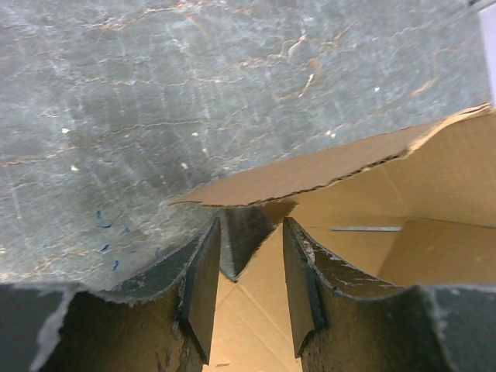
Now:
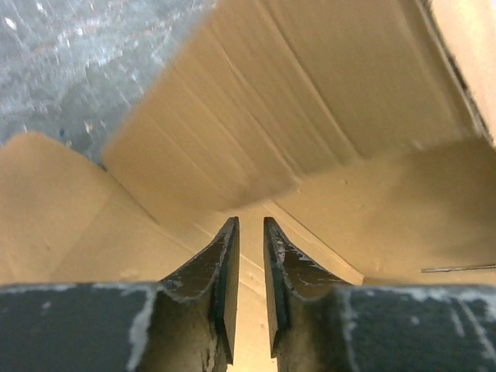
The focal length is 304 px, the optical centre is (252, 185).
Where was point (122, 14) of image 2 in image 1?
[258, 149]
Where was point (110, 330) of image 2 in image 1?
on the gripper
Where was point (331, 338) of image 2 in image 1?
on the gripper
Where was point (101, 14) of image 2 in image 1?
[243, 151]
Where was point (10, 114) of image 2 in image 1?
[170, 239]
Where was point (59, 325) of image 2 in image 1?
on the gripper
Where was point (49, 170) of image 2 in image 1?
hidden
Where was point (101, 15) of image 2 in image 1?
[244, 151]
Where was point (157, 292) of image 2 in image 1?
on the gripper
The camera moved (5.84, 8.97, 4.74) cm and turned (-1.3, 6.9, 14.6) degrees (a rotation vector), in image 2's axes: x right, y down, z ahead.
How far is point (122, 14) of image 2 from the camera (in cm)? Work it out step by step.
In image 1: (258, 149)
Lens distortion: small
With the camera's turn undone = (258, 149) rotated by (1.3, -6.9, -14.6) degrees = (211, 146)
Parallax in y = 146 − 14 = 132 px
Pixels from centre = 146 − 185 = -39 px
Depth = (focal length × move down − pixels from centre × move ahead) ÷ parallax = (304 × 8.97 − (-39) × 4.74) ÷ 132 = (2726.88 − (-184.86)) ÷ 132 = 2911.74 ÷ 132 = 22.1 cm
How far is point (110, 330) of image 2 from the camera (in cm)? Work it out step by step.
In image 1: it moves with the camera, so can't triangulate
Depth by eye ≈ 3.1 cm
